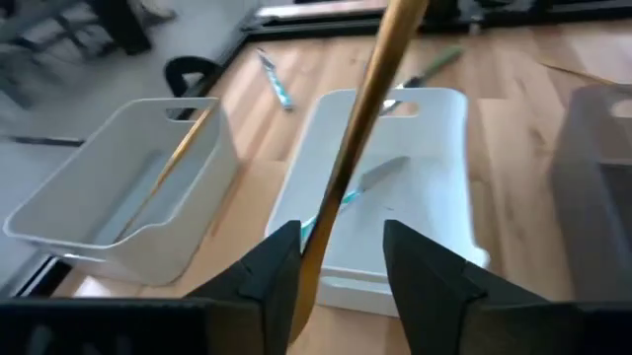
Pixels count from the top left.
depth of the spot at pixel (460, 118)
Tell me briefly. 28.4 cm or so.
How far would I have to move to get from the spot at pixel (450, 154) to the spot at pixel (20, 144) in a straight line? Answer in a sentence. It comes to 321.4 cm.
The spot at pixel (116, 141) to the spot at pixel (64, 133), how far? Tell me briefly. Close to 266.3 cm.
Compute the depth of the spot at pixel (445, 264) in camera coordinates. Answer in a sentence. I'd say 7.3 cm.
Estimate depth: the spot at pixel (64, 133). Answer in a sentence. I'd estimate 240.2 cm.
